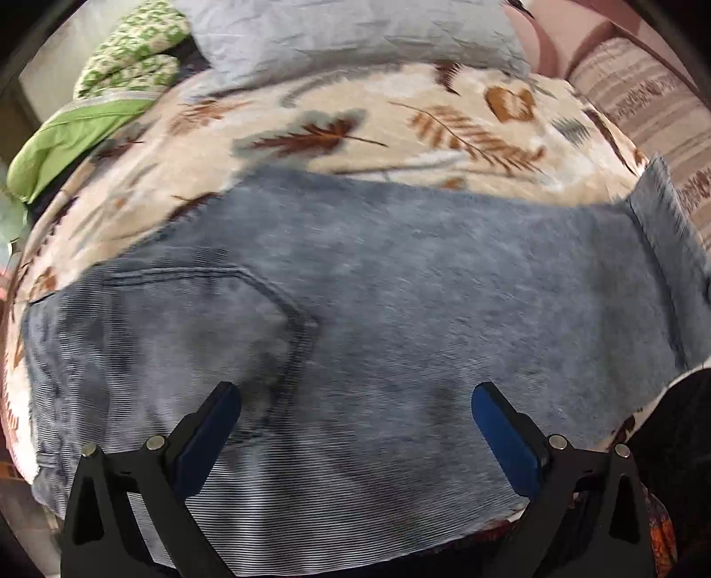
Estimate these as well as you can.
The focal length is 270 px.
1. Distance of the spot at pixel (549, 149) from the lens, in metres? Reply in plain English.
The camera is 0.220 m from the spot at pixel (549, 149).
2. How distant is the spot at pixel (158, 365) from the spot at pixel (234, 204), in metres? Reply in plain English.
Roughly 0.122 m in a straight line.
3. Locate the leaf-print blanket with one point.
(400, 119)
